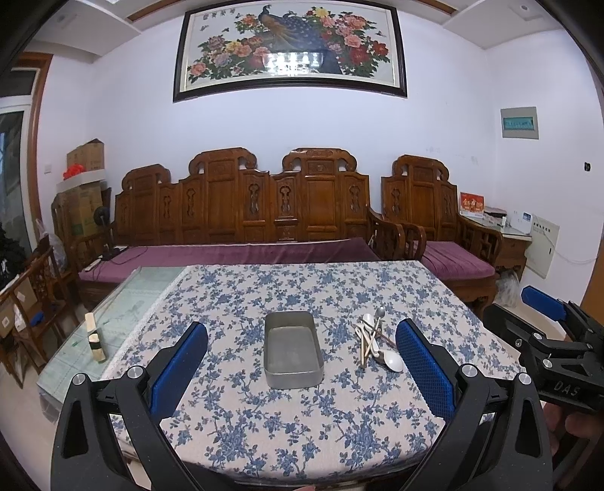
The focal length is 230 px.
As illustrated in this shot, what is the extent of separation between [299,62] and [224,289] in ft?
5.34

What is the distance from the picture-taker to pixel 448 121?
1399 millimetres

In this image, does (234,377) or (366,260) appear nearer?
(234,377)

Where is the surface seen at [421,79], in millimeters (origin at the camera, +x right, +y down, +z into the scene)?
(971, -1443, 1278)

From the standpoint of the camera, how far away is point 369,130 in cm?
146.5

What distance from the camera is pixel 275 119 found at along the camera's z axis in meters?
1.43

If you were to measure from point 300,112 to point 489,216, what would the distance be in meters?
1.75

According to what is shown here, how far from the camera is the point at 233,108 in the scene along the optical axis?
1387 millimetres

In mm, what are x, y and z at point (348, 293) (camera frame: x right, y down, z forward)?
(160, 123, 772)

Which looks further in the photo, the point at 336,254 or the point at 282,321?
the point at 336,254

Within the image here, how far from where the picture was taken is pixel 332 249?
4.752 ft

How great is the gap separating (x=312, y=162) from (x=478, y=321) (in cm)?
138.7

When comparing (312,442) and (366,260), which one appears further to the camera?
(366,260)

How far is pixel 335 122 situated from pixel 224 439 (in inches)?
69.22

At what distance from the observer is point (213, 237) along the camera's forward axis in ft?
5.20

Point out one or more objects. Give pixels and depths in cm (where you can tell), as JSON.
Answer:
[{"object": "framed peacock painting", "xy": [290, 49]}, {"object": "carved wooden sofa", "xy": [241, 211], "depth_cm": 157.0}]

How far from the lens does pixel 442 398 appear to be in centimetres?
6.2

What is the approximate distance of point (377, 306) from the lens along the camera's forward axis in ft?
2.28
